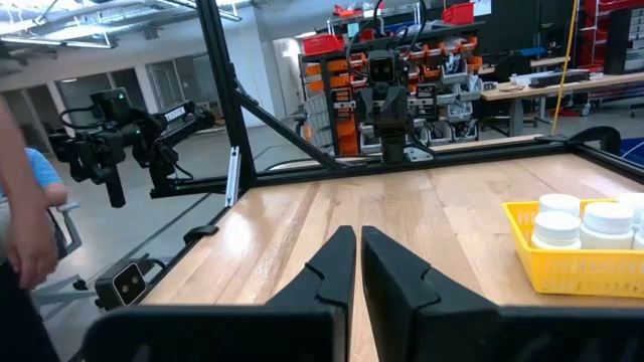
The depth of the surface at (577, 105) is 373cm.
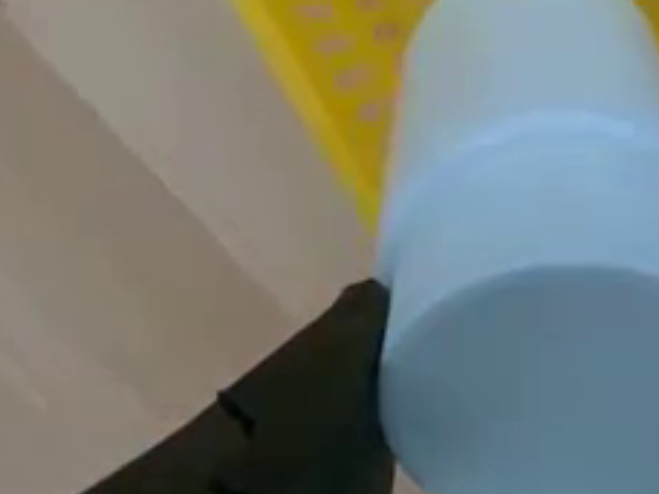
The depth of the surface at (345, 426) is 8cm.
